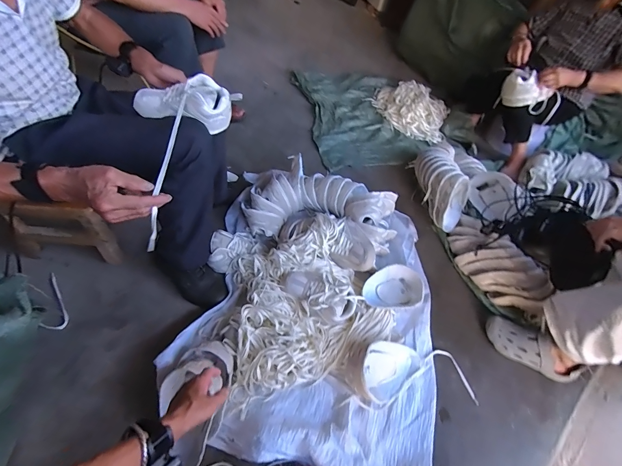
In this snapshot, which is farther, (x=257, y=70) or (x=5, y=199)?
(x=257, y=70)

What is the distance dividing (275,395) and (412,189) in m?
1.02

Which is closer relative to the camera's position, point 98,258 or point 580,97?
point 98,258

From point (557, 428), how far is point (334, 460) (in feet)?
2.09

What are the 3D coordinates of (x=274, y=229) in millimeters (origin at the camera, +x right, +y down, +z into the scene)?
(-124, -12, 1064)

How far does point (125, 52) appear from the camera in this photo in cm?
81.6

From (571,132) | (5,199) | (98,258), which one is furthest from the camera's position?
(571,132)

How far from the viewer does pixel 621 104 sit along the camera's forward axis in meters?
1.61

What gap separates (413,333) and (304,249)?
1.412 feet

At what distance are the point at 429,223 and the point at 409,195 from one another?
163 mm

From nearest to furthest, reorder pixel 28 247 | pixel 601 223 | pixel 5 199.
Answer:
pixel 5 199 < pixel 601 223 < pixel 28 247

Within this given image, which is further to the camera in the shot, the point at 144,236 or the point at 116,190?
the point at 144,236

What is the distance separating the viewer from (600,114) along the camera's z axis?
163.8cm

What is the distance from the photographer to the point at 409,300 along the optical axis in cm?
102.7

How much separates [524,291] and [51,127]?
135.8 cm

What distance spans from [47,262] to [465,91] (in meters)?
2.23

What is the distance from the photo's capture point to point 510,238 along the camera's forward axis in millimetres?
1072

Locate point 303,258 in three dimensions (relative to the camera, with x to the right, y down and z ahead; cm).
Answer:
(-2.3, 7.9, 97.2)

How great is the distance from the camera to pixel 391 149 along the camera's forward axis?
1.57m

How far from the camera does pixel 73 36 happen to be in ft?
4.46

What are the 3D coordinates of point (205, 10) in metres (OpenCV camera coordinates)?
(-0.405, -0.860, 1.205)

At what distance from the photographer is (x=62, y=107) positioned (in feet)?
2.32

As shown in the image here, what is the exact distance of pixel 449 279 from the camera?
1162 millimetres
